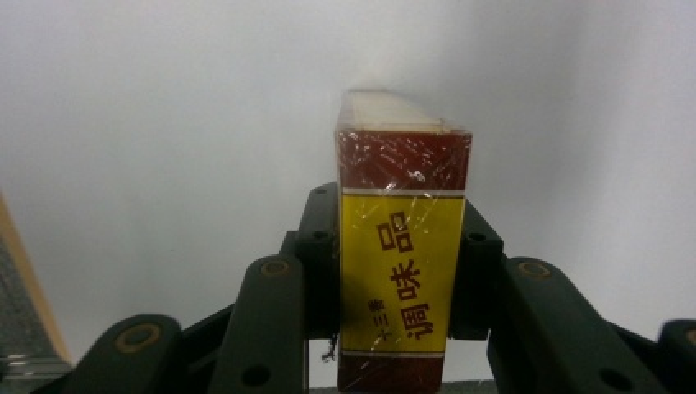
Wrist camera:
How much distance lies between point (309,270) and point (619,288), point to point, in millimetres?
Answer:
235 millimetres.
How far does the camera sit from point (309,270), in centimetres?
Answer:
7.9 centimetres.
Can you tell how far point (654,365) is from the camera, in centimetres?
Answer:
6.1 centimetres.
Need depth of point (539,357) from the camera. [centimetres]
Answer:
5.6 centimetres.
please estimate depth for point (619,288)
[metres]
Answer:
0.224 metres.
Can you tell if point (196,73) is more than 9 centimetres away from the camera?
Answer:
Yes.
